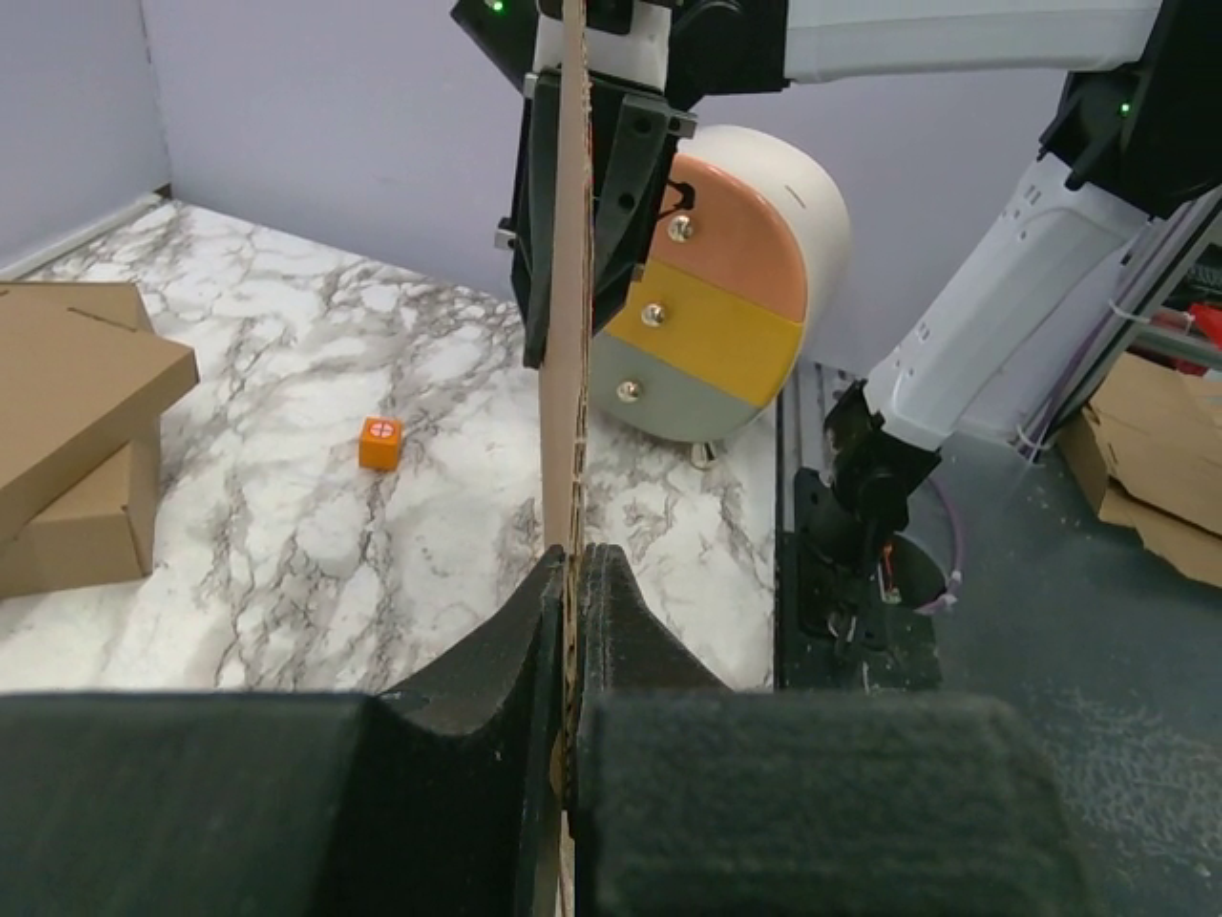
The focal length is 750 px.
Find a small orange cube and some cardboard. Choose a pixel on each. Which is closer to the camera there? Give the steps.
Small orange cube: pixel (379, 434), depth ≈ 57.9 cm
Cardboard: pixel (1142, 447), depth ≈ 82.8 cm
Depths: 57.9 < 82.8
Closer to the camera: small orange cube
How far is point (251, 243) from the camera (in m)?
0.797
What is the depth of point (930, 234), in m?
0.762
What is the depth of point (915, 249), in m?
0.774
